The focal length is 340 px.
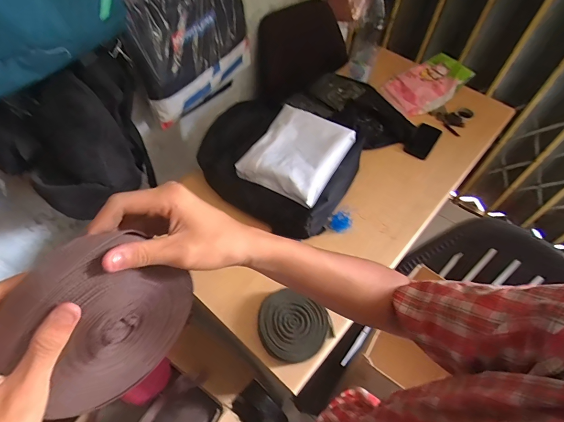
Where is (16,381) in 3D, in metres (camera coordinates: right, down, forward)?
(-0.156, 0.100, 0.201)

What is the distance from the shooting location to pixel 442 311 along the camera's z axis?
0.325 metres

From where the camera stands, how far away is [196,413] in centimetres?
79.6

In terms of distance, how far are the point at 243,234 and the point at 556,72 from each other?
149.2 cm

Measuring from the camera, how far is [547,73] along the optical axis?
5.052 ft

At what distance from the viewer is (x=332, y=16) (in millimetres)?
1309

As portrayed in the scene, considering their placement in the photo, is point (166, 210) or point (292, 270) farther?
point (292, 270)

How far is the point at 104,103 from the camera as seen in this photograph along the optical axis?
726 mm

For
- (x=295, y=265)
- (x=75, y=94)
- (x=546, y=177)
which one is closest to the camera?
(x=295, y=265)

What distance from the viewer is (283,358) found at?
0.693 meters

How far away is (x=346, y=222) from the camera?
0.885m

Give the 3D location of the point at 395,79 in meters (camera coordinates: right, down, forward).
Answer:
(0.395, -0.456, 1.191)

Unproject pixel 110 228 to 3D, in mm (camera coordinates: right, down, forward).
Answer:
(-128, 13, 255)

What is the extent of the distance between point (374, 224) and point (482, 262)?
1.341 feet

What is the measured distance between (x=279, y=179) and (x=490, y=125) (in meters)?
0.830

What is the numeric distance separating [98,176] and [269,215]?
1.293 ft

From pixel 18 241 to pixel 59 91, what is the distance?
1.656 feet

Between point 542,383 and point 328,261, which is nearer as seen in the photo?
point 542,383

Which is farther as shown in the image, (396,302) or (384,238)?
(384,238)

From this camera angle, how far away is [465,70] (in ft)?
4.012

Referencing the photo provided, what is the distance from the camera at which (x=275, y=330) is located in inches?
27.92

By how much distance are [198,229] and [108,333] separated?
0.341 feet

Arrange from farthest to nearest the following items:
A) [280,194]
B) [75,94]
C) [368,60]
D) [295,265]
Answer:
[368,60] > [280,194] > [75,94] > [295,265]
